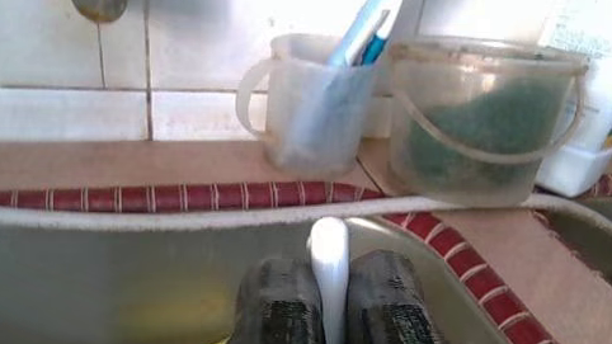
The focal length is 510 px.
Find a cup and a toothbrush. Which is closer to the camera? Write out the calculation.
Cup: at (316, 99), depth ≈ 31.7 cm
Toothbrush: at (328, 244), depth ≈ 9.3 cm
Depths: 9.3 < 31.7
Answer: toothbrush
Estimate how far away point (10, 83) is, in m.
0.323
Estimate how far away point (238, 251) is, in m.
0.329
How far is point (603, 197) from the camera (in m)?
0.405
